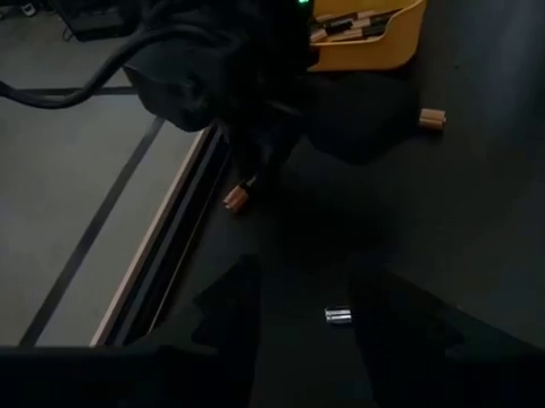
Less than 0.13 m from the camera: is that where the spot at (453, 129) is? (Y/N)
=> N
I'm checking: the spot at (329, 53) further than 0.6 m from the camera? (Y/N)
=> N
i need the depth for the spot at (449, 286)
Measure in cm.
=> 21.0 cm
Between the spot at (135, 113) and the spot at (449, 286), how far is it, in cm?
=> 185.7 cm
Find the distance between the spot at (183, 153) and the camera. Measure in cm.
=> 157.1 cm
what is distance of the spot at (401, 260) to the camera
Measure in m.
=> 0.226 m
